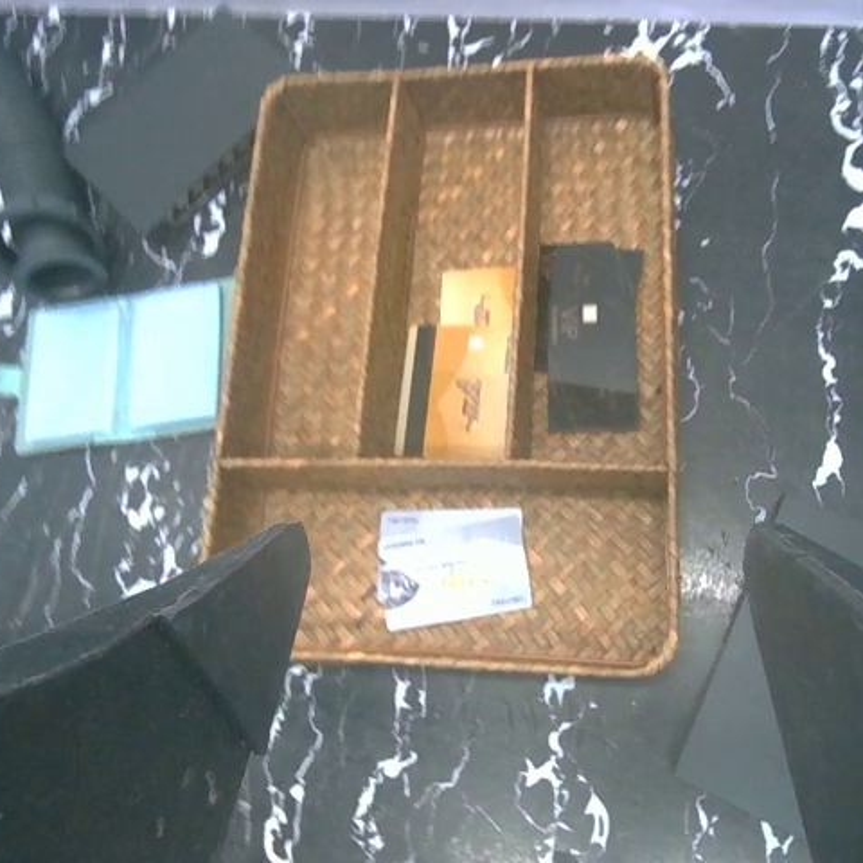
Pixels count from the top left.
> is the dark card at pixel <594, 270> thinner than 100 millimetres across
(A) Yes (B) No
A
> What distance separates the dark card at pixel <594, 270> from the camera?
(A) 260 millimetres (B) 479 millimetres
B
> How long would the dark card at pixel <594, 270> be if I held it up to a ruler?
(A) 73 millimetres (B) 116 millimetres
B
